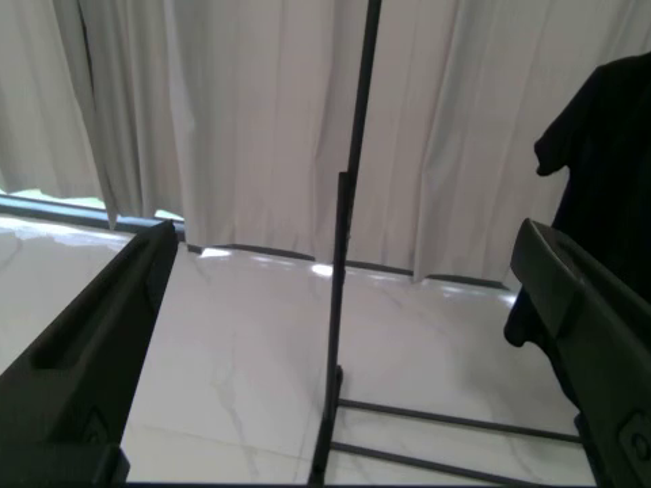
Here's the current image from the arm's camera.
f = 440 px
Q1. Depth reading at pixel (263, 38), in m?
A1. 1.55m

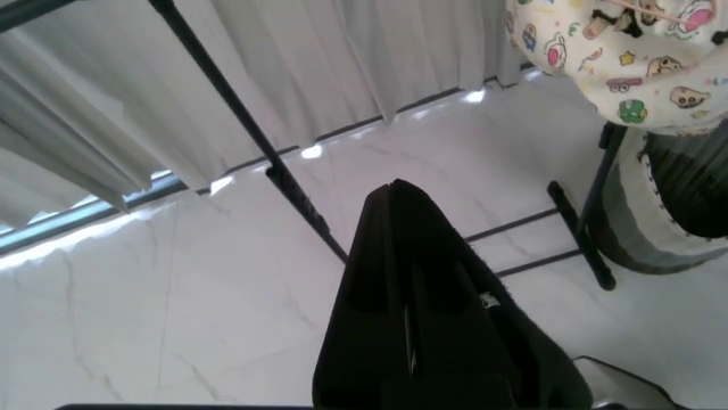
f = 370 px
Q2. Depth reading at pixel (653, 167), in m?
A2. 1.19m

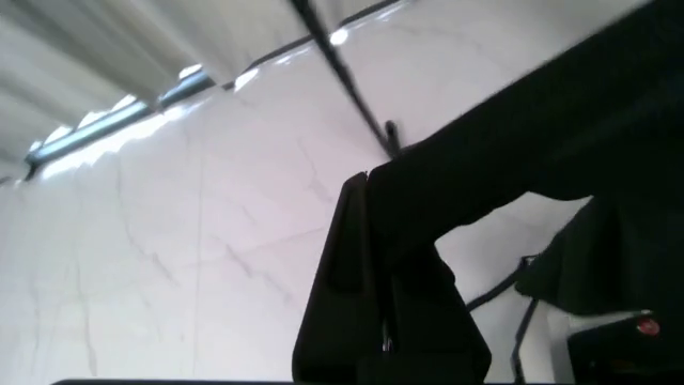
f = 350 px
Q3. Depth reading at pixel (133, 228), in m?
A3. 1.63m

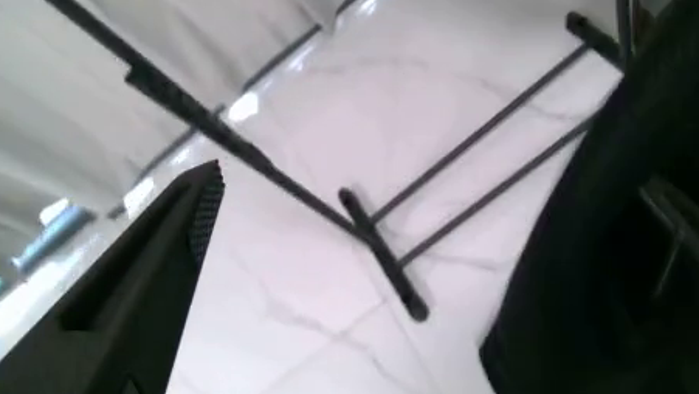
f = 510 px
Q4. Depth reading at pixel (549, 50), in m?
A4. 1.28m

